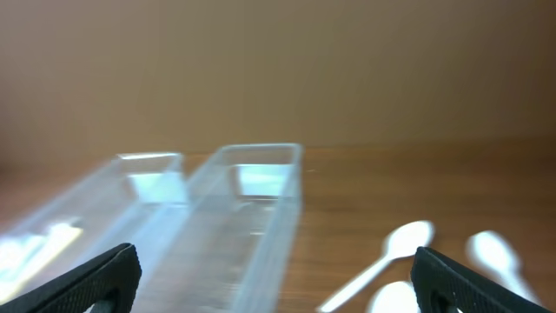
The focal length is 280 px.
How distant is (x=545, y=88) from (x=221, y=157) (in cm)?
57.3

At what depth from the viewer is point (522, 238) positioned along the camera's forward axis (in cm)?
32.1

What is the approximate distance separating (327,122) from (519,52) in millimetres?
344

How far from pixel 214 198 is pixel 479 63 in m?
0.511

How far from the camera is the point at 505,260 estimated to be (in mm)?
297

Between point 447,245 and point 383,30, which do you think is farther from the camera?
point 383,30

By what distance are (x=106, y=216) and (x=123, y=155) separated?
342 millimetres

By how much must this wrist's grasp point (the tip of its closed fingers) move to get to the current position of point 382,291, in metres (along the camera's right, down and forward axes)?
(0.110, 0.104, 0.191)

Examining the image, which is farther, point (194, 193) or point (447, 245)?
point (194, 193)

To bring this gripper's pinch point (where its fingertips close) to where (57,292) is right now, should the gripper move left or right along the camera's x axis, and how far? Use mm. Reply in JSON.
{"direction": "left", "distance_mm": 48}

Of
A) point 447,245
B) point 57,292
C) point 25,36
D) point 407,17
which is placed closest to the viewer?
point 57,292

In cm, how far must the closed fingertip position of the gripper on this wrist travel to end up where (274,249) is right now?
18.2

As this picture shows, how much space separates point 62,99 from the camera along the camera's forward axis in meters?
0.686

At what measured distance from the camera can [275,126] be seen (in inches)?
24.45

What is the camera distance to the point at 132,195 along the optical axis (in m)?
0.478

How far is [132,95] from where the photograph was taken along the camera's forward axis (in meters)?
0.647

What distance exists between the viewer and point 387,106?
1.828 feet

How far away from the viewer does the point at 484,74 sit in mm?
499

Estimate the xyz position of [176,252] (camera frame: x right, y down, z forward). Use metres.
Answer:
(-0.132, 0.130, 0.377)

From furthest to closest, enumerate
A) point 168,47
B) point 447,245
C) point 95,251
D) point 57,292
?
1. point 168,47
2. point 95,251
3. point 447,245
4. point 57,292

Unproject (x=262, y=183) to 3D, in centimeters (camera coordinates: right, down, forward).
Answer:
(-2.0, 4.4, 45.4)

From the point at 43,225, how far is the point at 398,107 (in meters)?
0.687

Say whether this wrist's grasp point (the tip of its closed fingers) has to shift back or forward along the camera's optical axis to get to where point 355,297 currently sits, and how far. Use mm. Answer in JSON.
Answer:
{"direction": "forward", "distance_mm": 191}

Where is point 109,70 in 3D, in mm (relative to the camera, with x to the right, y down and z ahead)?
(-374, -191, 630)

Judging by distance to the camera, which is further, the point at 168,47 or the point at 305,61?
the point at 168,47

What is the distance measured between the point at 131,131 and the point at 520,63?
0.814 meters

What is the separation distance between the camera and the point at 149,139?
0.696 m
